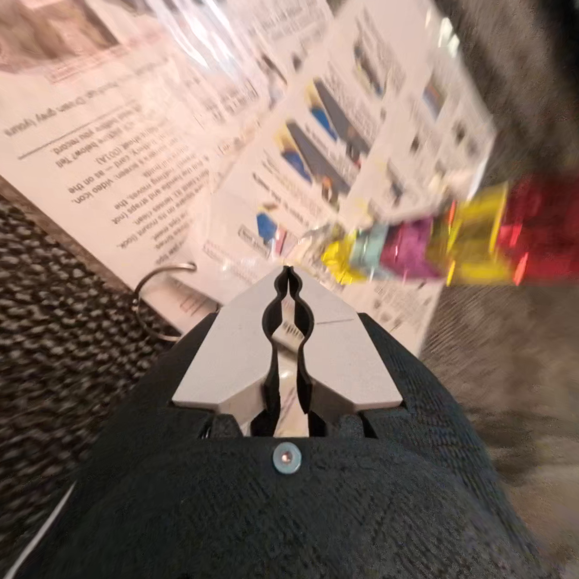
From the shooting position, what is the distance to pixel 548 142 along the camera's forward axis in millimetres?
509

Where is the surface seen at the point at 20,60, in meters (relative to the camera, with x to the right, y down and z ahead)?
(-0.135, -0.115, 0.122)

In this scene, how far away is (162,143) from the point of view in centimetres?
15.3

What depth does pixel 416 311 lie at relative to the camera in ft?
0.958

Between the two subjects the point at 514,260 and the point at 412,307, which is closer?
the point at 514,260

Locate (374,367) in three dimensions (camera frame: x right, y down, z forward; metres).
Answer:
(0.026, 0.024, 0.074)

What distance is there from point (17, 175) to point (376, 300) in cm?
27.3

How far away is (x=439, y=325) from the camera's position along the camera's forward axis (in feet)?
1.048

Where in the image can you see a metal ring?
(156, 282)

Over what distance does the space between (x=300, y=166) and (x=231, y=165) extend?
0.199ft

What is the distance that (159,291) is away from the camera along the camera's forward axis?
0.153 meters

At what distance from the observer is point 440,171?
31.0 centimetres

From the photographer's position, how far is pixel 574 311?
25.70 inches

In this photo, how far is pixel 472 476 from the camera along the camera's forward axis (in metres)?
0.050

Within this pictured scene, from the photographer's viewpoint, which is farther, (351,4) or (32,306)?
(351,4)

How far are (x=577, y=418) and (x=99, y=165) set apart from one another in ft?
3.943

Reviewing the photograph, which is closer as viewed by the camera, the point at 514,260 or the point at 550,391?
the point at 514,260

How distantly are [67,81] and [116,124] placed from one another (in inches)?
1.06
